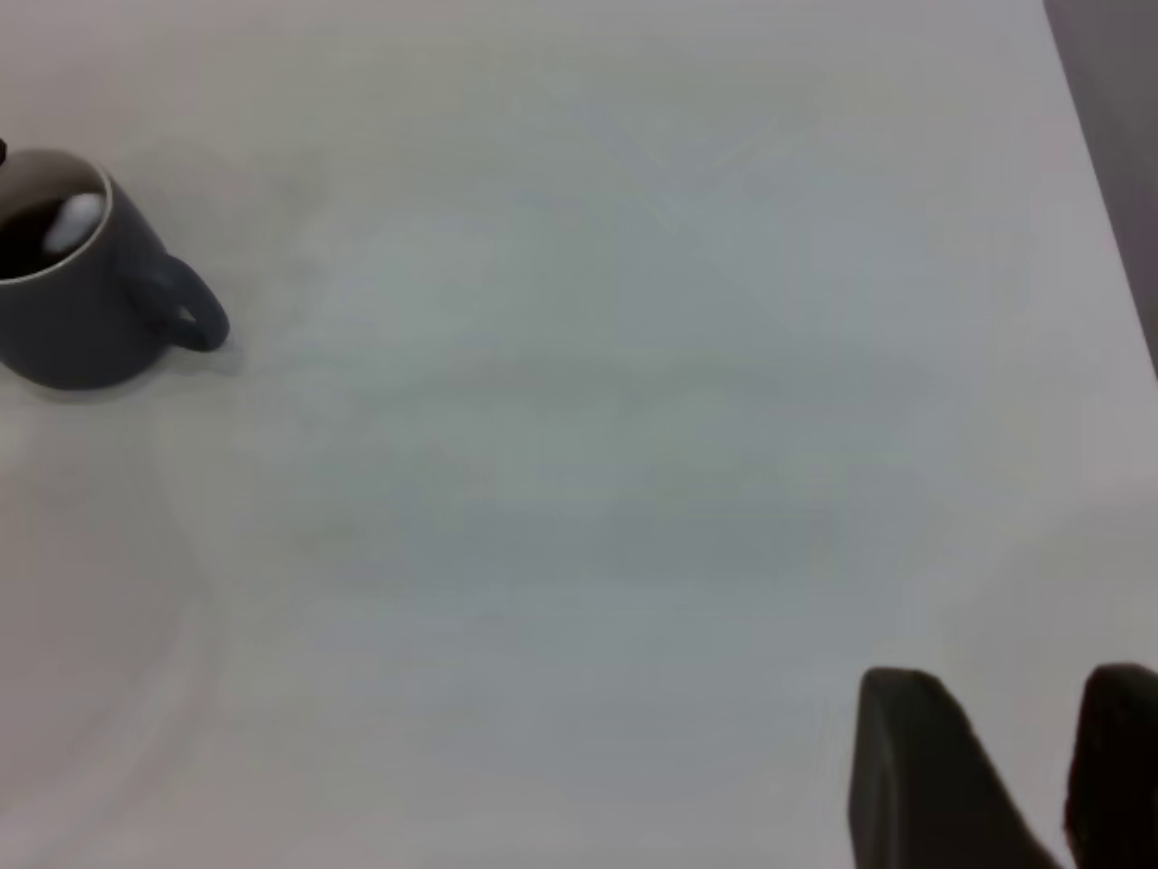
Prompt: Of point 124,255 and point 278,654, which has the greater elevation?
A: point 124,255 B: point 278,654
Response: A

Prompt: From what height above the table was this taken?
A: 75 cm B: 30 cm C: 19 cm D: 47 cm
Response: D

